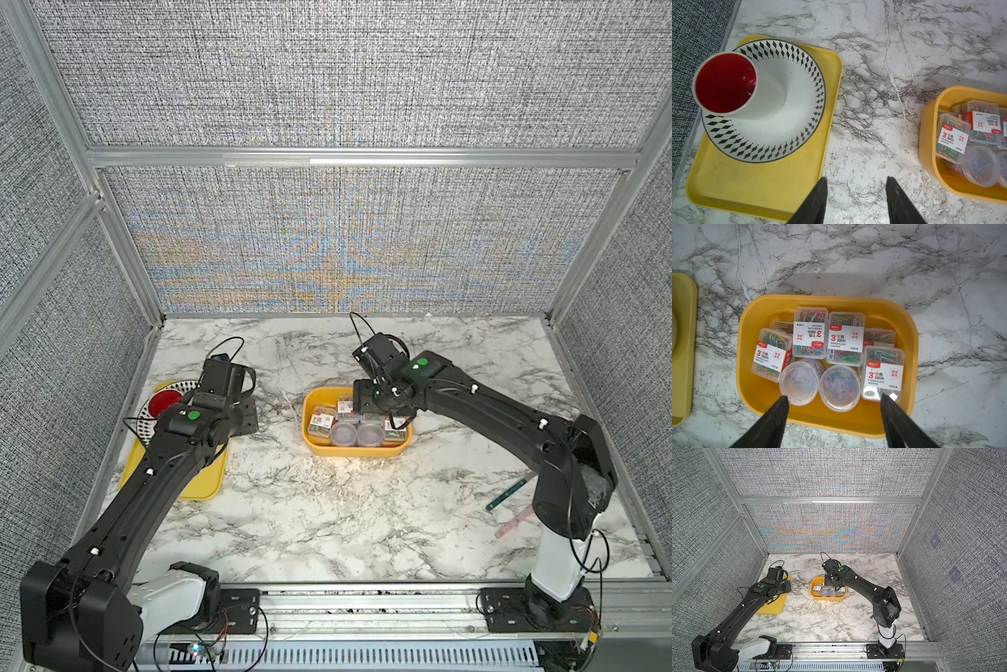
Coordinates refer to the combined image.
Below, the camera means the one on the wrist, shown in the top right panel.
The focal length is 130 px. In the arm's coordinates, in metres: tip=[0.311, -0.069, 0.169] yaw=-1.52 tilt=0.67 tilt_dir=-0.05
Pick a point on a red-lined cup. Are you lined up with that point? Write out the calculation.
Red-lined cup: at (725, 83)
Spot straight below the gripper: (848, 155)
Gap right in the image ~ -0.191 m
Gap up in the image ~ 0.108 m
Image right, in the arm's axes = (cos(yaw), sin(yaw)) = (cos(-1.52), sin(-1.52)) = (0.051, -0.999)
Image up, in the arm's axes = (-sin(yaw), cos(yaw)) = (0.999, 0.051)
Move = gap right * image right + gap up * image up = -0.191 * (0.051, -0.999) + 0.108 * (0.999, 0.051) = (0.098, 0.196) m
Target = tip + move = (0.311, -0.069) + (0.098, 0.196) = (0.409, 0.127) m
Length of the move = sqrt(0.098**2 + 0.196**2) = 0.219 m
Lined up (within 0.02 m)? 0.219 >= 0.02, so no
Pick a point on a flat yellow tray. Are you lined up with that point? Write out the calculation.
Flat yellow tray: at (755, 182)
Spot straight below the gripper: (848, 155)
Gap right in the image ~ -0.166 m
Gap up in the image ~ -0.042 m
Image right, in the arm's axes = (cos(yaw), sin(yaw)) = (cos(-1.52), sin(-1.52)) = (0.051, -0.999)
Image up, in the arm's axes = (-sin(yaw), cos(yaw)) = (0.999, 0.051)
Move = gap right * image right + gap up * image up = -0.166 * (0.051, -0.999) + (-0.042) * (0.999, 0.051) = (-0.050, 0.164) m
Target = tip + move = (0.311, -0.069) + (-0.050, 0.164) = (0.261, 0.095) m
Length of the move = sqrt((-0.050)**2 + 0.164**2) = 0.171 m
Lined up (within 0.02 m)? 0.171 >= 0.02, so no
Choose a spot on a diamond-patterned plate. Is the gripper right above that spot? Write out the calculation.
Diamond-patterned plate: at (795, 111)
Spot straight below the gripper: (848, 155)
Gap right in the image ~ -0.101 m
Gap up in the image ~ 0.076 m
Image right, in the arm's axes = (cos(yaw), sin(yaw)) = (cos(-1.52), sin(-1.52)) = (0.051, -0.999)
Image up, in the arm's axes = (-sin(yaw), cos(yaw)) = (0.999, 0.051)
Move = gap right * image right + gap up * image up = -0.101 * (0.051, -0.999) + 0.076 * (0.999, 0.051) = (0.071, 0.105) m
Target = tip + move = (0.311, -0.069) + (0.071, 0.105) = (0.382, 0.036) m
Length of the move = sqrt(0.071**2 + 0.105**2) = 0.127 m
Lined up (within 0.02 m)? 0.127 >= 0.02, so no
